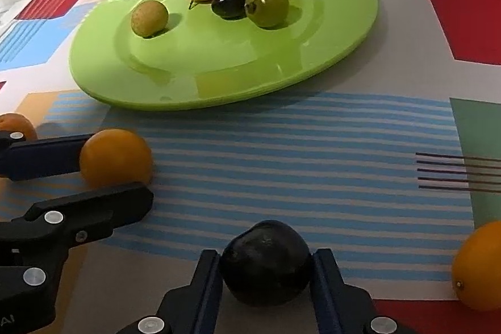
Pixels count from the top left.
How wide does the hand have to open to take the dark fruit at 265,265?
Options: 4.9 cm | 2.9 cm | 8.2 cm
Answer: 2.9 cm
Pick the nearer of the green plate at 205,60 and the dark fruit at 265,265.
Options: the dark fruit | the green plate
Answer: the dark fruit
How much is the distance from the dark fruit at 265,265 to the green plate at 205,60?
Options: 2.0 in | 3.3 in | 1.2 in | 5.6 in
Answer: 5.6 in
